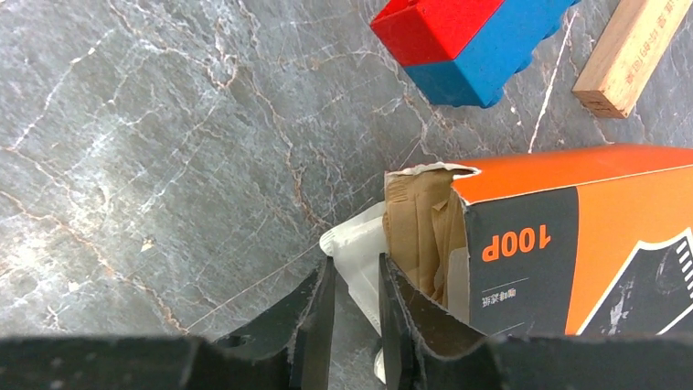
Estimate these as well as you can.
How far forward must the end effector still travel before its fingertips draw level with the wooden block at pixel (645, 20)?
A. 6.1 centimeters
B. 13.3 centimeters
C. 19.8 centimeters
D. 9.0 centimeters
D. 9.0 centimeters
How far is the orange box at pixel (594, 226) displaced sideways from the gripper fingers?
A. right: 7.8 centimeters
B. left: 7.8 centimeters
A. right: 7.8 centimeters
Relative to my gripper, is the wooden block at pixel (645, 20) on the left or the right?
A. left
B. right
B. right
